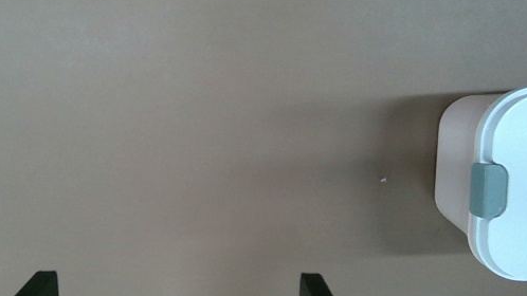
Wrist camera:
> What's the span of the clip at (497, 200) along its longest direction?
68 mm
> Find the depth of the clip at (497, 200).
481 mm
